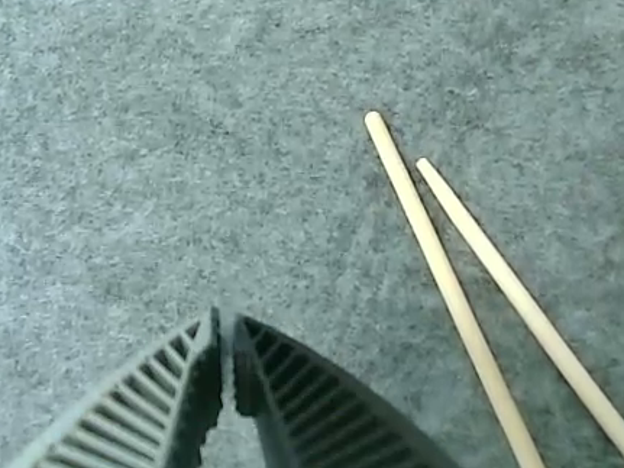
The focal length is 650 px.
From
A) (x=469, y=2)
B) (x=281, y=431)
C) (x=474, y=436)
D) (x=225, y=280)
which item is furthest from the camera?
(x=469, y=2)

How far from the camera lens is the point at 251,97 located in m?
0.222

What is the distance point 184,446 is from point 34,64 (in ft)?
0.611

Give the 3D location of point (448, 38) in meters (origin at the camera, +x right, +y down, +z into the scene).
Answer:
(0.046, -0.066, 0.222)

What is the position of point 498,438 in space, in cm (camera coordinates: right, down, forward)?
(5.0, 5.5, 18.1)

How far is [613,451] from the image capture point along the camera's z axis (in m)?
0.177

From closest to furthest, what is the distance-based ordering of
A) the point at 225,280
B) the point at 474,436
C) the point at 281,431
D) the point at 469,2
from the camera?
the point at 281,431 < the point at 474,436 < the point at 225,280 < the point at 469,2

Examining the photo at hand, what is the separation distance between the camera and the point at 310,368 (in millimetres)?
116

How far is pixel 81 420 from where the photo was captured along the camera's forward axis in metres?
0.098

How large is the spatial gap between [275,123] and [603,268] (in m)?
0.109

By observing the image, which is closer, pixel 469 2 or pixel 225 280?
pixel 225 280

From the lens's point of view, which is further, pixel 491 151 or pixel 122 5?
pixel 122 5

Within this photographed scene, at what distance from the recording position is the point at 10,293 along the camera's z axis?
8.20 inches

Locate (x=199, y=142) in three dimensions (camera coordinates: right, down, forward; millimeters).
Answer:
(-38, -31, 219)

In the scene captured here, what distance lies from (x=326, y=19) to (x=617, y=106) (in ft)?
0.323

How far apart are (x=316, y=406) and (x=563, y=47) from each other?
164 millimetres

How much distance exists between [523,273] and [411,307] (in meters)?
0.034

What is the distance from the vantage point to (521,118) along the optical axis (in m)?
0.210

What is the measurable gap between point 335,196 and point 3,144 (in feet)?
0.394

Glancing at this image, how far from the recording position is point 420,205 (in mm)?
201

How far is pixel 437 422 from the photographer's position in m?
0.183

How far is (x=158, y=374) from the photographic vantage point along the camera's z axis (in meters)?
0.110

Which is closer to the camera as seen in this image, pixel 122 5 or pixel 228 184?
pixel 228 184
